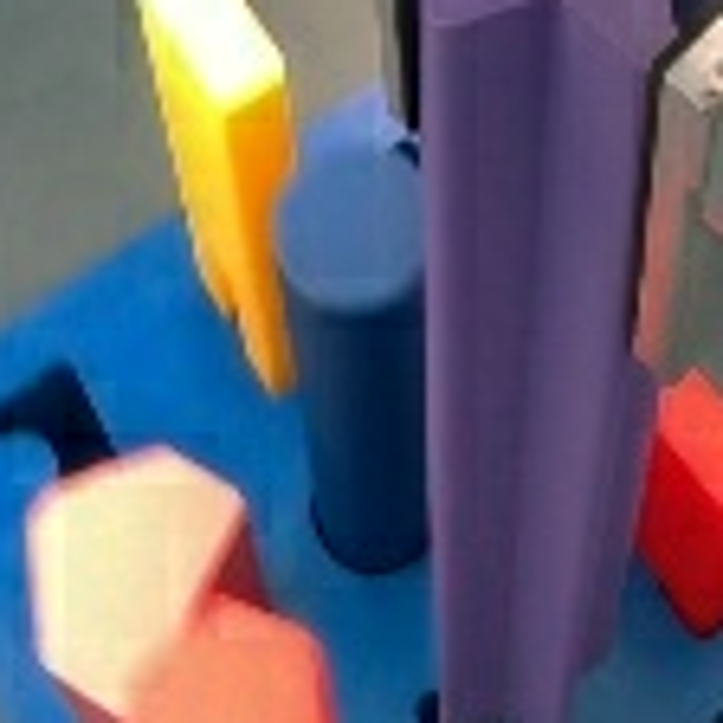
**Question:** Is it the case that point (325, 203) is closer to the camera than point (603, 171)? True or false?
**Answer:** False

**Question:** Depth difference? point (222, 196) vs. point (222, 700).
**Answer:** 0.103 metres

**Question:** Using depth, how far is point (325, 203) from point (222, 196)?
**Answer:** 0.057 metres

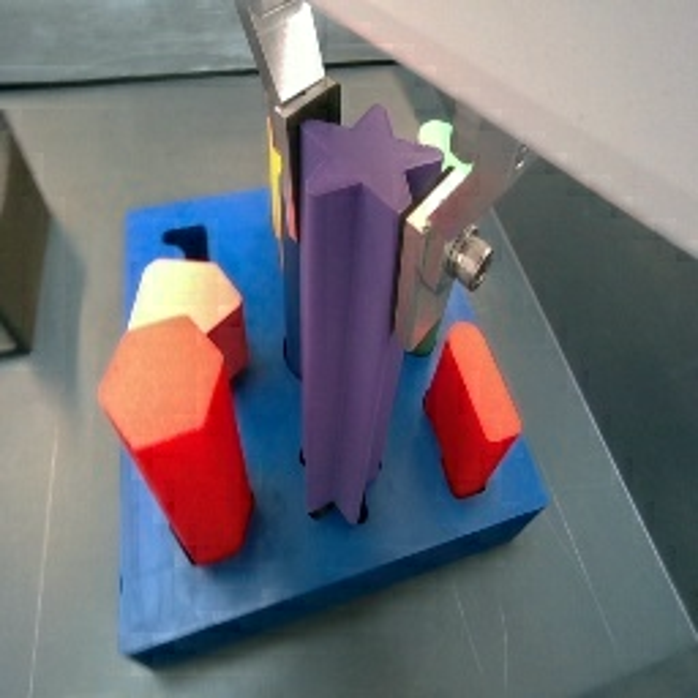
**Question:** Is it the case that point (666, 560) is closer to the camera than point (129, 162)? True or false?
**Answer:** True

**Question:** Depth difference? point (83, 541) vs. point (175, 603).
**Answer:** 0.056 metres

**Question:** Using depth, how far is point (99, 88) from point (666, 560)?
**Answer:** 0.603 metres

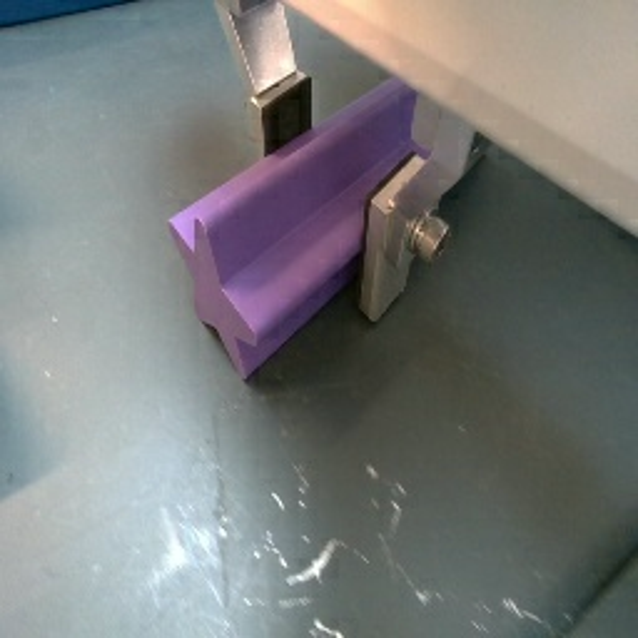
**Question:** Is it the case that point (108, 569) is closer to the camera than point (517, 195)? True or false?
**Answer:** True

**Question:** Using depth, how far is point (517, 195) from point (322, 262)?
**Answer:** 0.113 metres

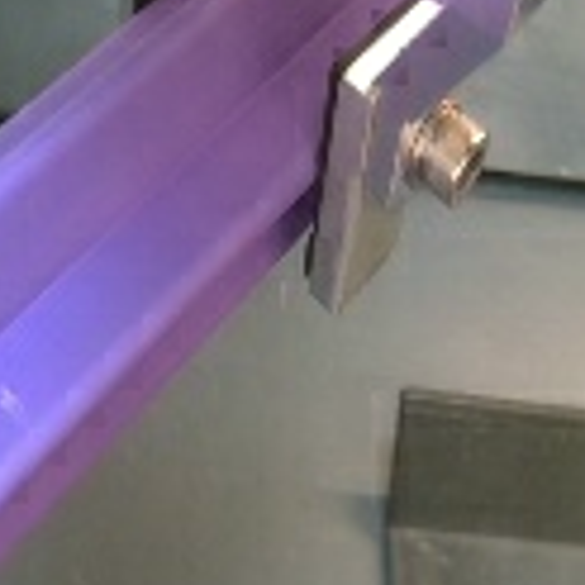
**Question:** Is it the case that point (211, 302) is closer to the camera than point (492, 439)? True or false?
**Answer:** True

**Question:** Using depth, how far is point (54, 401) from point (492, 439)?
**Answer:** 0.208 metres

